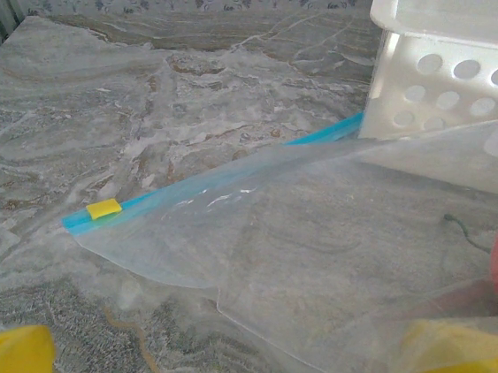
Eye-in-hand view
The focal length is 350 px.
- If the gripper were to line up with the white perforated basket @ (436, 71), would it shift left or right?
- Right
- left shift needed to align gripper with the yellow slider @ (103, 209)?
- Yes
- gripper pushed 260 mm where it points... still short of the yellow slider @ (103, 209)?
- No
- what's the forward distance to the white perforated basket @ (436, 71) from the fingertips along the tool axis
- Roughly 10.5 cm
